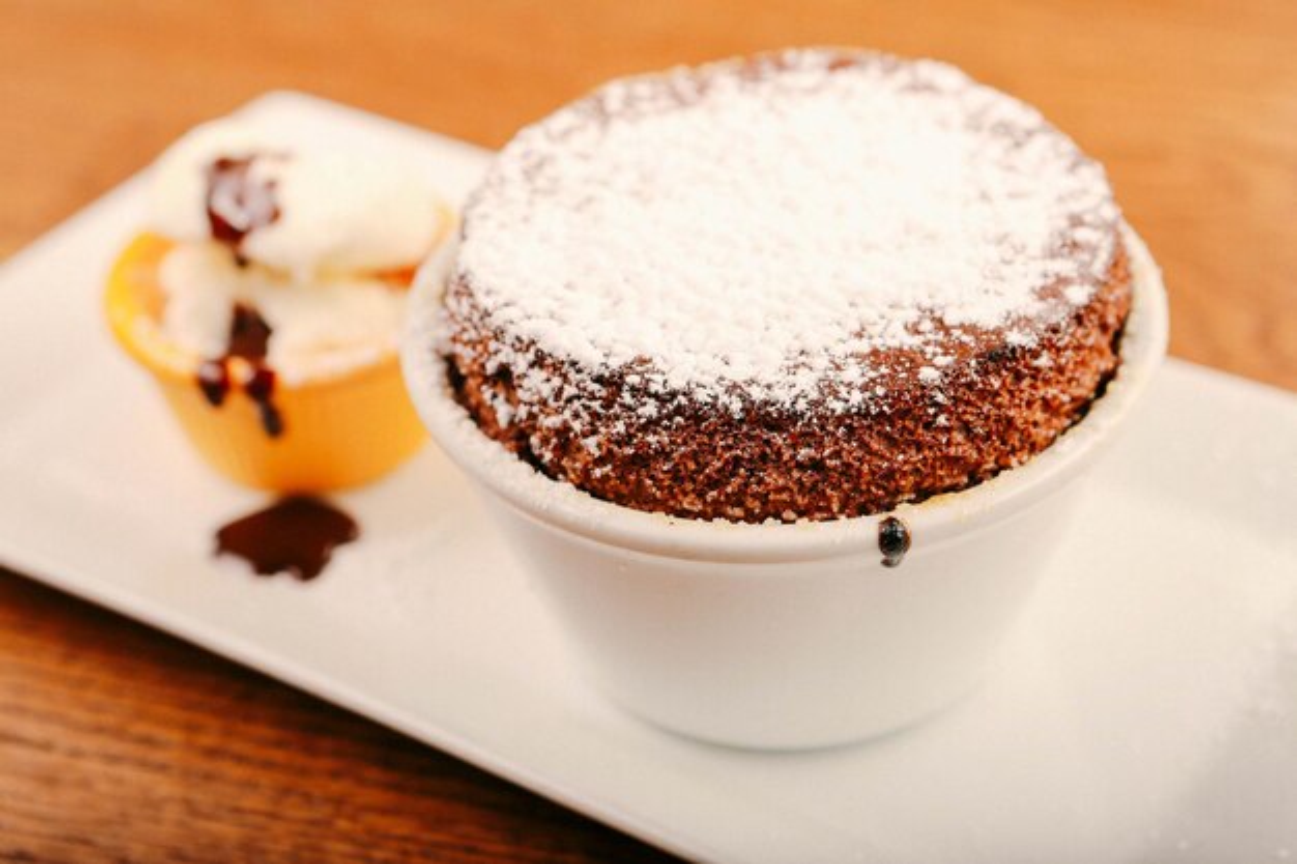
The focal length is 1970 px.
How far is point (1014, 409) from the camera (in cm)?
24.1
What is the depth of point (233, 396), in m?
0.31
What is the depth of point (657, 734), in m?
0.27
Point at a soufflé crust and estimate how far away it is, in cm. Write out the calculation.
Position in the image: (784, 286)
Opposite edges: (442, 318), (1126, 268)
Apparent size = sqrt((1126 - 442)^2 + (318 - 268)^2) = 686 px
Actual size: about 8.7 cm
Distance = focal length * actual size / apparent size = 1970 * 8.7 / 686 = 25.0 cm
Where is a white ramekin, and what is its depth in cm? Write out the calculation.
Position in the image: (784, 585)
Opposite edges: (541, 585), (1045, 566)
Apparent size = sqrt((1045 - 541)^2 + (585 - 566)^2) = 504 px
Actual size: about 6.5 cm
Distance = focal length * actual size / apparent size = 1970 * 6.5 / 504 = 25.4 cm
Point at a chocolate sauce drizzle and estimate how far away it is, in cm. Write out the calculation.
Position in the image: (289, 537)
Opposite edges: (216, 545), (359, 527)
Apparent size = sqrt((359 - 216)^2 + (545 - 527)^2) = 144 px
Actual size: about 2.3 cm
Distance = focal length * actual size / apparent size = 1970 * 2.3 / 144 = 31.5 cm
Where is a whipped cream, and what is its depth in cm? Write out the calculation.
Position in the image: (286, 247)
Opposite edges: (152, 210), (415, 266)
Apparent size = sqrt((415 - 152)^2 + (266 - 210)^2) = 269 px
Actual size: about 4.3 cm
Distance = focal length * actual size / apparent size = 1970 * 4.3 / 269 = 31.5 cm
